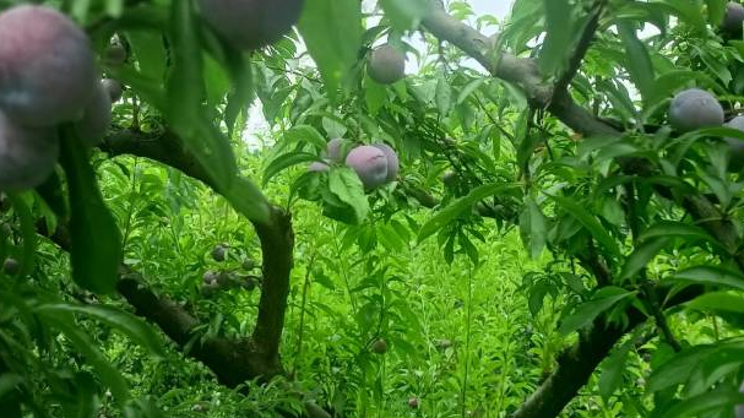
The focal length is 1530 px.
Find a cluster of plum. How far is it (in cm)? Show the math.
Location: (34, 96)
Edge pixels: (10, 188), (58, 11)
Apparent size = √((58 - 10)² + (188 - 11)²) = 183 px
Real size ≈ 7.3 cm
Depth = focal length × real size / apparent size = 1530 × 7.3 / 183 = 61.0 cm
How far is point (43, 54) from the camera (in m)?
0.60
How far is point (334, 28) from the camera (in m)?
0.72
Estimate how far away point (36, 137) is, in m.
0.64
